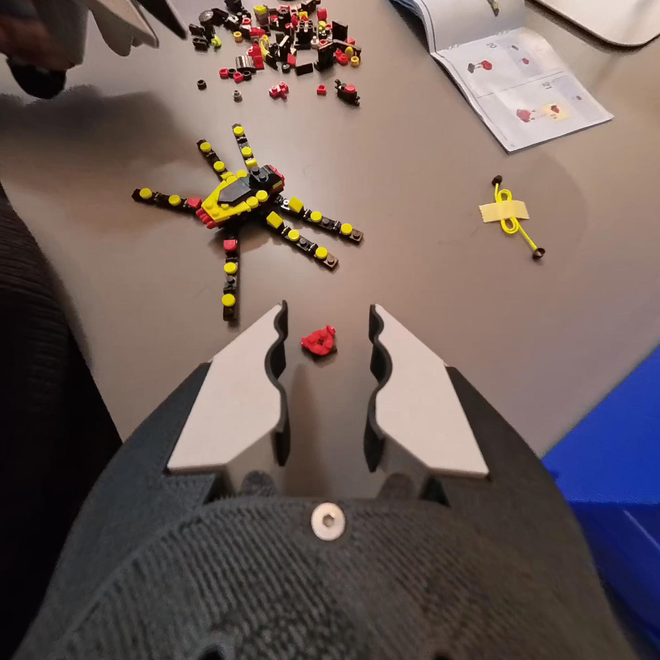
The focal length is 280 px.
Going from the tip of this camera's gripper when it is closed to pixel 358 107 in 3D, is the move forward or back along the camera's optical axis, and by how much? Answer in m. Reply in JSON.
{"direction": "forward", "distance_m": 0.090}

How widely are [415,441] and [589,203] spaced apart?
0.845ft

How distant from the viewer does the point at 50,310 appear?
167 mm

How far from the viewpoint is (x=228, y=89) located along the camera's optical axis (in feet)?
0.819

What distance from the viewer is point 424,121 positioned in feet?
0.779

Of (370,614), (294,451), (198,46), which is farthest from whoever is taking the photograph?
(198,46)

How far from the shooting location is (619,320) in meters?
0.181

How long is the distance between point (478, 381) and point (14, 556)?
0.263m

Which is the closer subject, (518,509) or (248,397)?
(518,509)

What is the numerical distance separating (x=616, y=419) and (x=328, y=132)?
10.76 inches

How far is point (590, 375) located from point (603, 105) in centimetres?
24.7

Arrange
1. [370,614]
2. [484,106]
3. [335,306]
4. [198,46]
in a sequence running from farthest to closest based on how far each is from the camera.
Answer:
[198,46]
[484,106]
[335,306]
[370,614]

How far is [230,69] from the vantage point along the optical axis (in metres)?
0.253

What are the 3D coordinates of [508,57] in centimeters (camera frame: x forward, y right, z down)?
(25.5, 16.4, -25.1)

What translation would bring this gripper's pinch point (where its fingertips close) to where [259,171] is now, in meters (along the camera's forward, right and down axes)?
(0.039, -0.049, -0.095)

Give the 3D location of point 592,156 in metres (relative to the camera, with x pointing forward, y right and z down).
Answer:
(0.224, 0.213, -0.140)

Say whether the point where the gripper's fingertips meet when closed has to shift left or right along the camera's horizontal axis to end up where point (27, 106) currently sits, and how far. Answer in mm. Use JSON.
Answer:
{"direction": "left", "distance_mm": 264}

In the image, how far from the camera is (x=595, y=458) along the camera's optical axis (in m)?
0.123

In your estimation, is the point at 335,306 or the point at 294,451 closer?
the point at 294,451

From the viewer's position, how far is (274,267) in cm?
19.5

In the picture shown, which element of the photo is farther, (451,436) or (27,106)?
(27,106)

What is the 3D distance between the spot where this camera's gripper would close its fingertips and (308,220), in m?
0.084

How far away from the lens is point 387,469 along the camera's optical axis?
0.074 metres

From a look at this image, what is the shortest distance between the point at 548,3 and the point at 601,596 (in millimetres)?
472

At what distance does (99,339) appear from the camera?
0.586 feet

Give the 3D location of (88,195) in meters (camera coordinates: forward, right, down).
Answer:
(0.214, -0.186, -0.104)

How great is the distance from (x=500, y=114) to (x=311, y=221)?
0.194m
